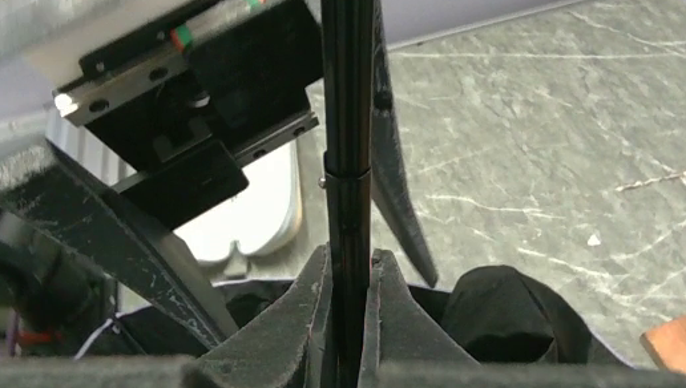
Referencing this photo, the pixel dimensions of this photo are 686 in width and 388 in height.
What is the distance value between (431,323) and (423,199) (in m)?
0.484

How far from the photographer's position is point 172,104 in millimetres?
203

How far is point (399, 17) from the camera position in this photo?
2.446 feet

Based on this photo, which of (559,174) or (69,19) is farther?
(559,174)

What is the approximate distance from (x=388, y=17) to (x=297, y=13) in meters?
0.591

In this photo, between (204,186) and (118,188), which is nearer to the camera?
(118,188)

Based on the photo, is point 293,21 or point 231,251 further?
point 231,251

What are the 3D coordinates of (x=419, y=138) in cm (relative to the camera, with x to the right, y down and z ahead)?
(8.3, -6.0, 62.2)

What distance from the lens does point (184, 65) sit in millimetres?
182

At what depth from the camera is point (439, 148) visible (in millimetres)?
610

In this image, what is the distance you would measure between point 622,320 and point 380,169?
1.161ft

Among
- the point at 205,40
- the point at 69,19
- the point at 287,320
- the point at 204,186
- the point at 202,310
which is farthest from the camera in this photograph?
the point at 204,186

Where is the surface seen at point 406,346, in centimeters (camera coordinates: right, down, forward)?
(0.9, 2.2, 8.3)

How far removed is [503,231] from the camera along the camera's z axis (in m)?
0.535

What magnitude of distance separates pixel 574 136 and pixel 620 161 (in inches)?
2.09

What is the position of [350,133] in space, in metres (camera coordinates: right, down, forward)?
(0.001, -0.009, 0.089)

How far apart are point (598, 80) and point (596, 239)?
21.9cm

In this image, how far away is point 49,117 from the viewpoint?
2.392 ft

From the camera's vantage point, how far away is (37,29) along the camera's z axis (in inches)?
4.82

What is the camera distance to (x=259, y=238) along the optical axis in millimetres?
569

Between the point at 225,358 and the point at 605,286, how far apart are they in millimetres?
477

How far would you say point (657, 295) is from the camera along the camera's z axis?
0.473 meters

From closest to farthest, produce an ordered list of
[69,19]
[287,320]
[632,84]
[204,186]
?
[287,320] < [69,19] < [204,186] < [632,84]
